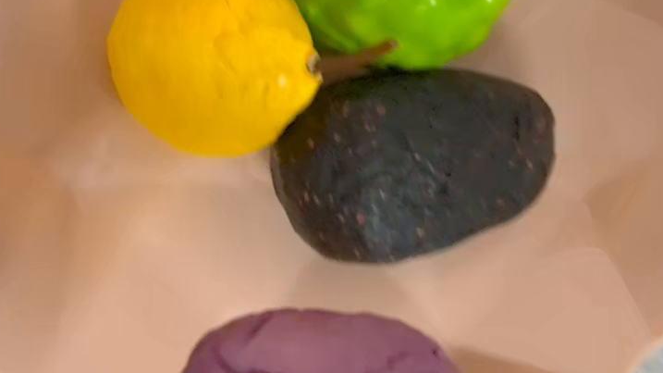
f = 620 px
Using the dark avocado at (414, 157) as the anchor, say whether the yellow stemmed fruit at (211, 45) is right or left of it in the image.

left

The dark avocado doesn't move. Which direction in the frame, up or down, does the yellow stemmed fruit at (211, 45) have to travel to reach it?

down

